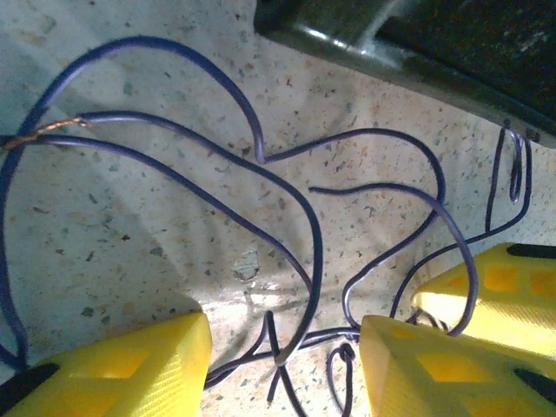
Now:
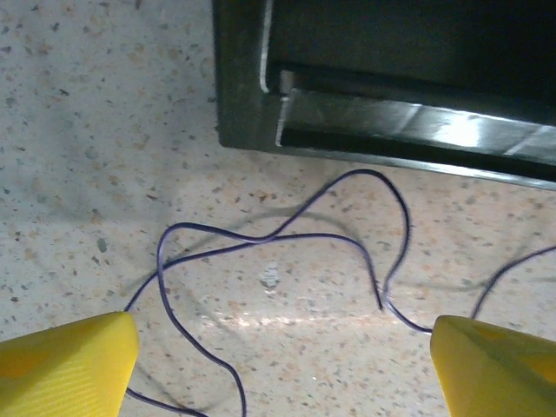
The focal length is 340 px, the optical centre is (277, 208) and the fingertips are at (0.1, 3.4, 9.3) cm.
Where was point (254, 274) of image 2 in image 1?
[229, 264]
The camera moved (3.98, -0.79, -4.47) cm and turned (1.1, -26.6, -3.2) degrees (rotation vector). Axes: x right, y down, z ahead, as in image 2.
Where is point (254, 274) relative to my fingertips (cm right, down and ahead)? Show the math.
Same point in image 1: (229, 264)
Lens distortion: small
Corrected for the turn = (229, 264) rotated by (-1.1, 26.6, 3.2) degrees = (388, 275)
Disparity in x = 388 - 254 = 134 px
Pixels from centre = 388 - 277 = 111 px
Depth = (focal length * move right - pixels from centre * move ahead) / disparity = (340 * 3.98 - 111 * (-4.47)) / 134 = (1353.2 - (-496.17)) / 134 = 1849.37 / 134 = 13.8 cm
Right of the camera = (x - centre x) * depth / focal length = (254 - 277) * 13.8 / 340 = -0.9 cm
Down from the camera = (y - centre y) * depth / focal length = (274 - 208) * 13.8 / 340 = 2.7 cm
From the fingertips = (right, down, depth) - fingertips = (-0.9, 2.7, 13.8) - (0.1, 3.4, 9.3) = (-1.0, -0.7, 4.5) cm
If I closed now, would that point be between the fingertips? no
